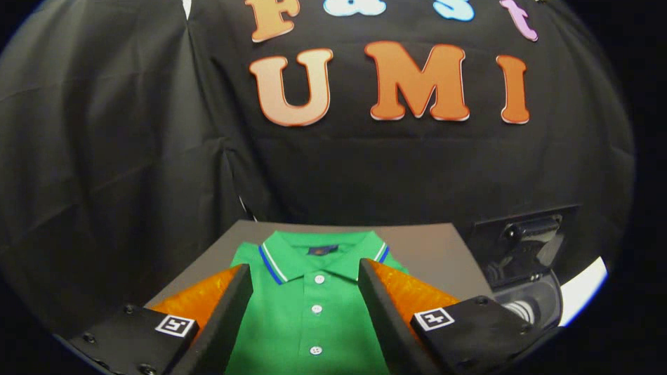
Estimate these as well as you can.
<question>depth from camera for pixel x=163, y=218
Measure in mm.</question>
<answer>about 676 mm</answer>
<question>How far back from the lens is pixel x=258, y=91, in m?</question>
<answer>about 0.839 m</answer>
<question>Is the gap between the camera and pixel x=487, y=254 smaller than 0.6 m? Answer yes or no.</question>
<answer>no</answer>
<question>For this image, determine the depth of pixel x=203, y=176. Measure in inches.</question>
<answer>about 33.6 in</answer>
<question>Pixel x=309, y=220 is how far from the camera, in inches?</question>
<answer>about 41.7 in</answer>
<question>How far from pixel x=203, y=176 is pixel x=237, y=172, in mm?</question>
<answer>about 174 mm</answer>
